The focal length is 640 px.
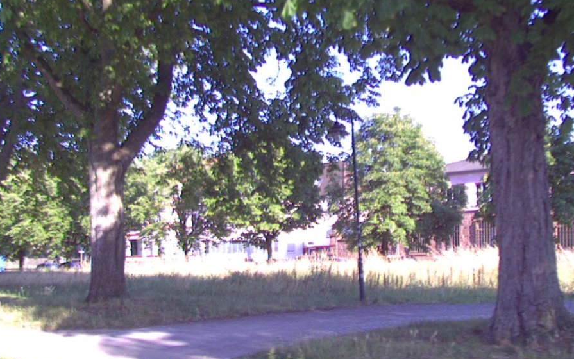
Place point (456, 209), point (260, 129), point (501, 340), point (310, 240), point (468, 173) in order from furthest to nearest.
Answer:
point (310, 240)
point (468, 173)
point (456, 209)
point (260, 129)
point (501, 340)

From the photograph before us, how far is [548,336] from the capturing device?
7287mm

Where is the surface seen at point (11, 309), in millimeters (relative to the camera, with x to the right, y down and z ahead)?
(-6577, 3029, 15337)

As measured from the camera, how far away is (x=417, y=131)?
38593mm

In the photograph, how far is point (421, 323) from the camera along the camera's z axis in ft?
30.9

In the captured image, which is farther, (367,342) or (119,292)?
(119,292)

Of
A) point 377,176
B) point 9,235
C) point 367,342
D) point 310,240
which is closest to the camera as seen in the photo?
point 367,342

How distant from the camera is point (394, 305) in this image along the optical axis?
12.9 metres

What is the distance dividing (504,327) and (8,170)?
751 inches

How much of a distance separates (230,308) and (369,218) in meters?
28.8

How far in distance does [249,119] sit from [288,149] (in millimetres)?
1558

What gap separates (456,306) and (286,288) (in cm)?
677

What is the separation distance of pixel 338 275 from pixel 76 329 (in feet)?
35.2

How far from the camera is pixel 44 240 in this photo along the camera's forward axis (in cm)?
6223

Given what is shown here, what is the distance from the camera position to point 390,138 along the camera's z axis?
38.5 meters

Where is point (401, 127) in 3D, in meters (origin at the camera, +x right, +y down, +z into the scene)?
(6.81, -2.92, 38.13)

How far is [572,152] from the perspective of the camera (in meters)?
32.2

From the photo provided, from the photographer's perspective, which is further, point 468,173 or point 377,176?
point 468,173

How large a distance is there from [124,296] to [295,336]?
596 centimetres

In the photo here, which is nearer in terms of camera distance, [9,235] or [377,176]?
[377,176]

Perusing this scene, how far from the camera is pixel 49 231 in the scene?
62.9 meters

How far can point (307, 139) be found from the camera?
1681 centimetres

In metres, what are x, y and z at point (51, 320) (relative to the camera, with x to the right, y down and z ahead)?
(-4.79, 2.78, 12.97)
